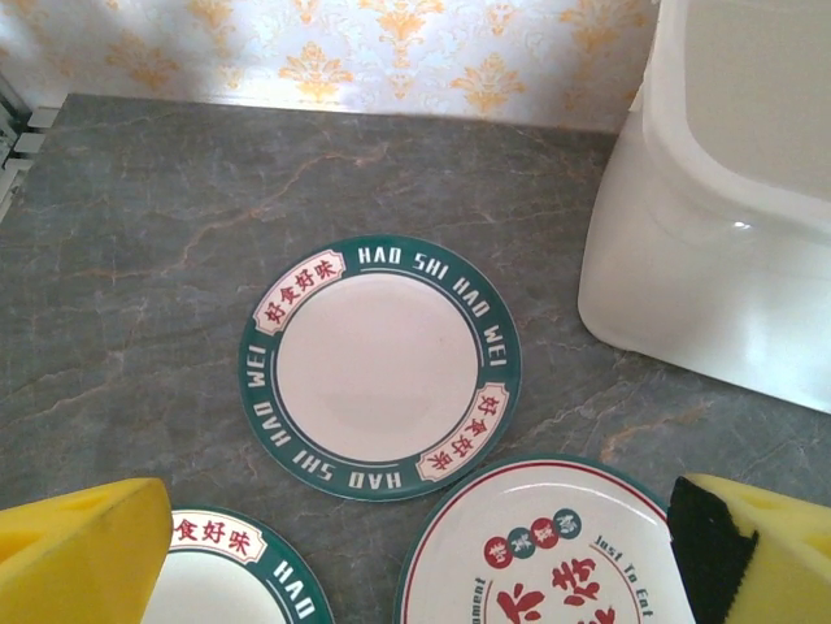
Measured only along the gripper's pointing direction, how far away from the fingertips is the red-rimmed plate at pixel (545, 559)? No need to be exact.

13 cm

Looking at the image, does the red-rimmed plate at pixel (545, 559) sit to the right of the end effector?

yep

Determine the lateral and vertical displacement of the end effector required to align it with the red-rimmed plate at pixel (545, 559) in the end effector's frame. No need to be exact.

7 cm right; 18 cm down

